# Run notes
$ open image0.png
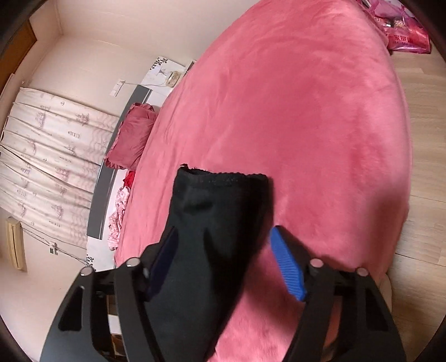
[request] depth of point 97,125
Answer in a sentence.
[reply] Seen from the camera, point 97,125 lies at a depth of 1.49 m.
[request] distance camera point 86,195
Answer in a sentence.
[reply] In this image, the depth of point 86,195 is roughly 1.51 m.
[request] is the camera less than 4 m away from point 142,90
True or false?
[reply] True
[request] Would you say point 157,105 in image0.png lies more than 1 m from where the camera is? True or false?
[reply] True
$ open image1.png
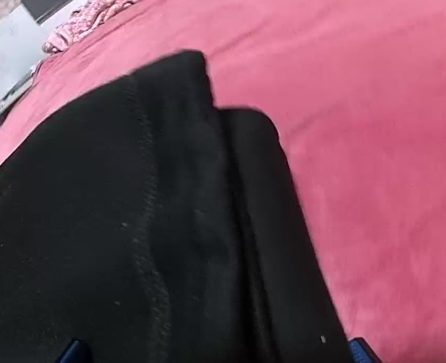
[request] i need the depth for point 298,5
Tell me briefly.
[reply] From the lens, point 298,5 is about 0.36 m away.
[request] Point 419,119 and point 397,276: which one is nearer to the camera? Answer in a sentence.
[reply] Point 419,119 and point 397,276 differ in depth, and the closer of them is point 397,276.
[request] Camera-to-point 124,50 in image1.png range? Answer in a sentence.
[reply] The photo places point 124,50 in image1.png at a depth of 0.53 m.
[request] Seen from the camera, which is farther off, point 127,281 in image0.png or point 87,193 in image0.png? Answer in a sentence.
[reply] Between point 127,281 in image0.png and point 87,193 in image0.png, the object deeper in the scene is point 87,193 in image0.png.
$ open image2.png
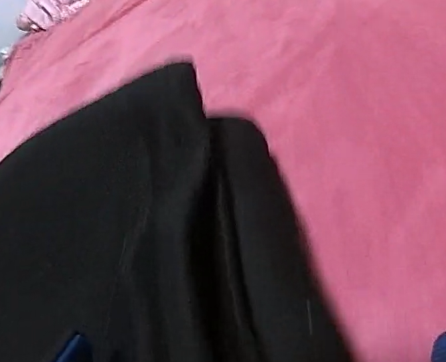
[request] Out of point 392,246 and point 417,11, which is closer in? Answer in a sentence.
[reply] Looking at point 392,246 and point 417,11, the camera sits closer to point 392,246.
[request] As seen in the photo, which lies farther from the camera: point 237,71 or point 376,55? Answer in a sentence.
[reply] In terms of distance to the camera, between point 237,71 and point 376,55 the larger belongs to point 237,71.
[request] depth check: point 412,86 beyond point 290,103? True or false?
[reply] False
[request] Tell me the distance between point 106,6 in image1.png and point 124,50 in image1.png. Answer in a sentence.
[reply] Taking depth into account, point 106,6 in image1.png and point 124,50 in image1.png are 0.98 m apart.
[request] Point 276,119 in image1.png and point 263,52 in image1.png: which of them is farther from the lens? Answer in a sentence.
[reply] Between point 276,119 in image1.png and point 263,52 in image1.png, the object deeper in the scene is point 263,52 in image1.png.
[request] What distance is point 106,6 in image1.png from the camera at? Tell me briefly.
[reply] The camera depth at point 106,6 in image1.png is 1.25 m.
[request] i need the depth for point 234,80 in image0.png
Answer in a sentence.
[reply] Relative to the camera, point 234,80 in image0.png sits at a depth of 0.32 m.
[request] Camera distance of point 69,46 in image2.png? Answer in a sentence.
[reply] The distance from the camera to point 69,46 in image2.png comes out to 0.74 m.
